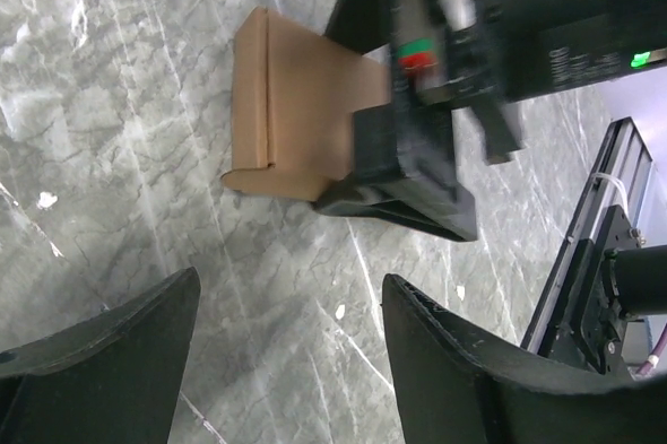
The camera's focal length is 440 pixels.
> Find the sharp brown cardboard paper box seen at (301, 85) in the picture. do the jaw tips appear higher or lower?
lower
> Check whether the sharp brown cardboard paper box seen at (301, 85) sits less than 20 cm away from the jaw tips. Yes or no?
yes
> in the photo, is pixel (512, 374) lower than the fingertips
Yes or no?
yes
